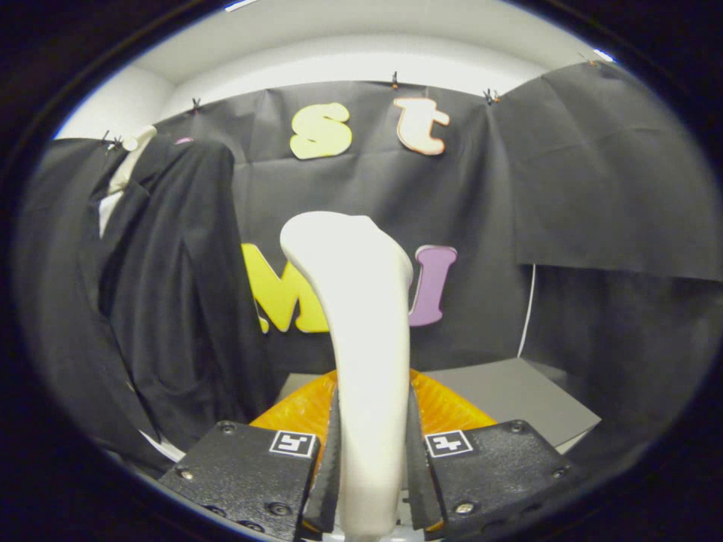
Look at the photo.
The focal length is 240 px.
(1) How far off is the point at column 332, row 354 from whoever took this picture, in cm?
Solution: Its depth is about 70.6 cm.
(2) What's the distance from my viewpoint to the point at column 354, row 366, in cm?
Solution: That's 11.0 cm.
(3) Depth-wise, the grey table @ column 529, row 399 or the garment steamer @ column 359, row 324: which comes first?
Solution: The garment steamer is closest.
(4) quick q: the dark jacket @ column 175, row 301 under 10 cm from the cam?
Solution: no
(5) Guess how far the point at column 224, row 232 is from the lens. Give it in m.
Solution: It's roughly 0.277 m from the lens.
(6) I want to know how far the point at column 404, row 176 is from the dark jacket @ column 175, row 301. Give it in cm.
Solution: The distance is about 67.6 cm.
